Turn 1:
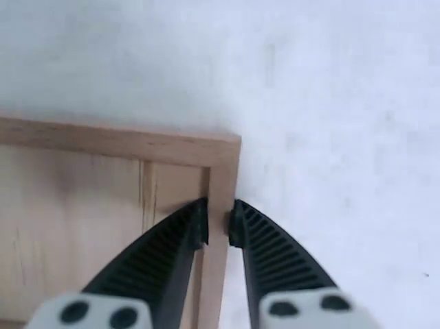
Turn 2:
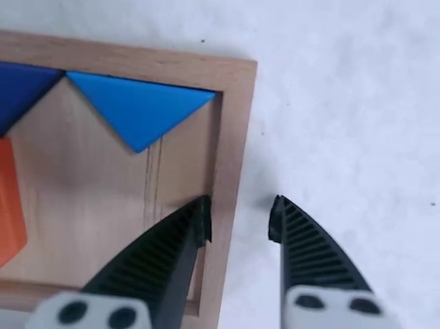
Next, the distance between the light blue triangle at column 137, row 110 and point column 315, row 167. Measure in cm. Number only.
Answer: 6.7
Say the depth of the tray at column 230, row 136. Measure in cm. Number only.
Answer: 10.7
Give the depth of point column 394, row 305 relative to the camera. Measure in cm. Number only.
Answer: 14.0
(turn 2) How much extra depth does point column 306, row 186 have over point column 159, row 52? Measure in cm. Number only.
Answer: 2.3
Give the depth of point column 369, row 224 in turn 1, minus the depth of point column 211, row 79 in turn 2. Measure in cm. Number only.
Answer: 3.5
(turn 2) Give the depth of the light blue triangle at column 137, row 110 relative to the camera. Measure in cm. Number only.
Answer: 10.4
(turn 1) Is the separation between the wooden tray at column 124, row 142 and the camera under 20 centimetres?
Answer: Yep
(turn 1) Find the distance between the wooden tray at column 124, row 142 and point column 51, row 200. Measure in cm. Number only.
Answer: 4.3
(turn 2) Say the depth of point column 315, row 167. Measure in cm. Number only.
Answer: 11.6
